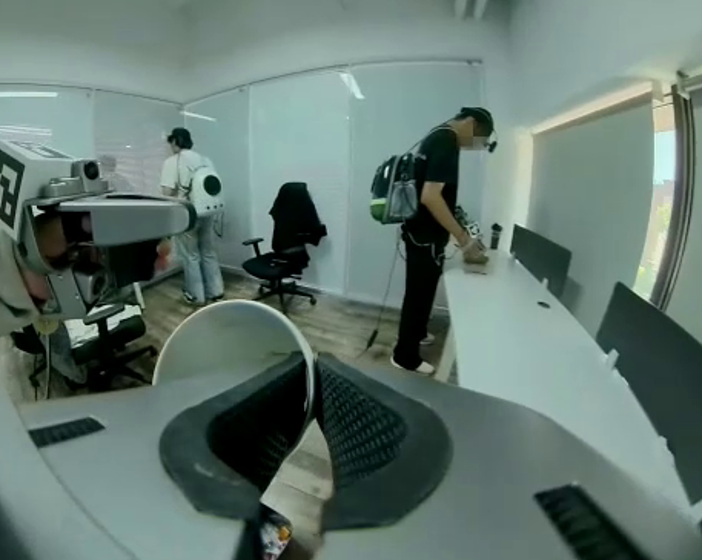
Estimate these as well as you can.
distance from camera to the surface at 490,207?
182 centimetres.
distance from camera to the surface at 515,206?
175 centimetres.
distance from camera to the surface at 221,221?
257 centimetres.
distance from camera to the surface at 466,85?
148 centimetres.
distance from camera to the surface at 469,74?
143 centimetres.
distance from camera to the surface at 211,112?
201 centimetres.
